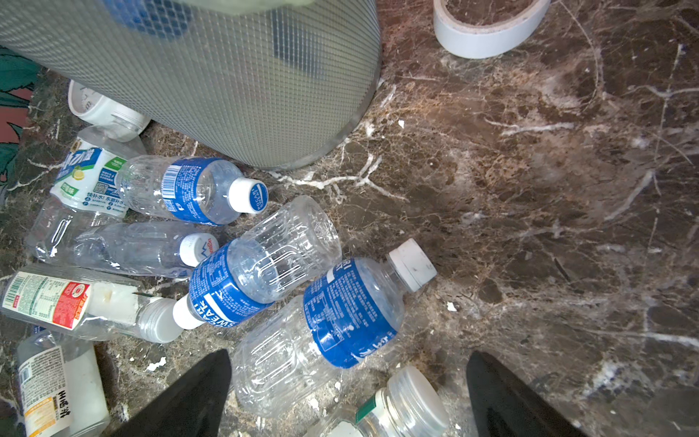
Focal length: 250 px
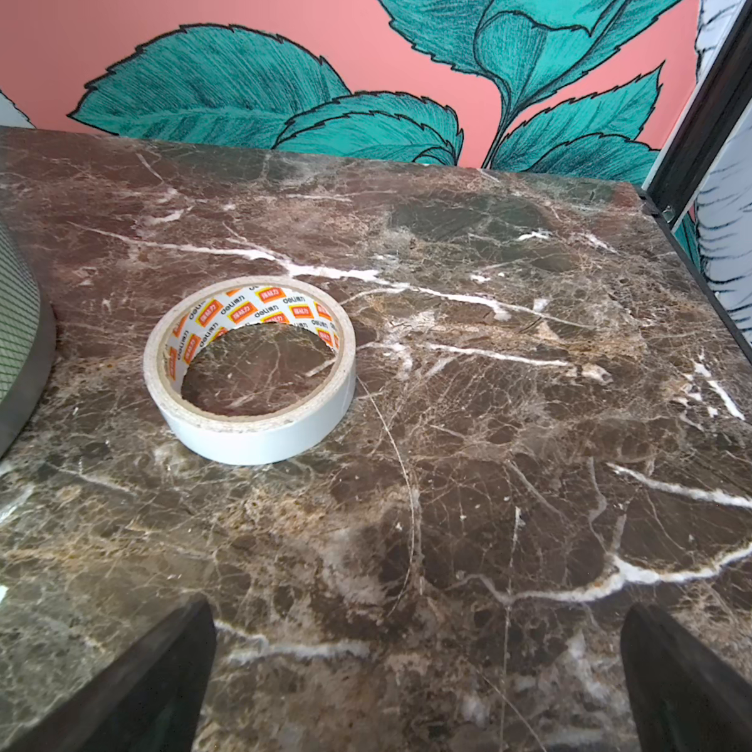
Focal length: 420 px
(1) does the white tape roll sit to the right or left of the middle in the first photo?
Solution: right
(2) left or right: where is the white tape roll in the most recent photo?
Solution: left
